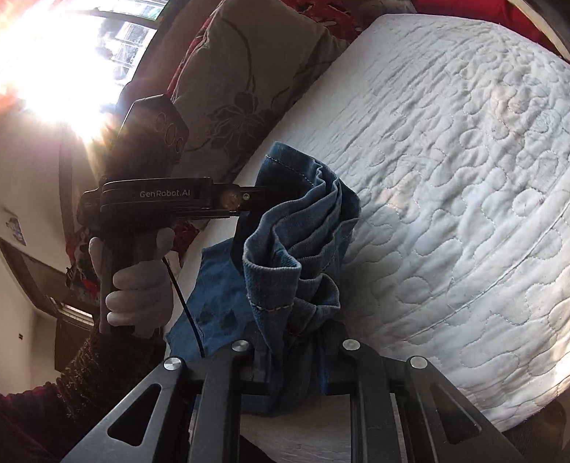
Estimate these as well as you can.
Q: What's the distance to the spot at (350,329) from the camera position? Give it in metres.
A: Somewhere near 0.152 m.
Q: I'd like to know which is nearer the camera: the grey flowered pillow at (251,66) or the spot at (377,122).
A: The spot at (377,122), it seems.
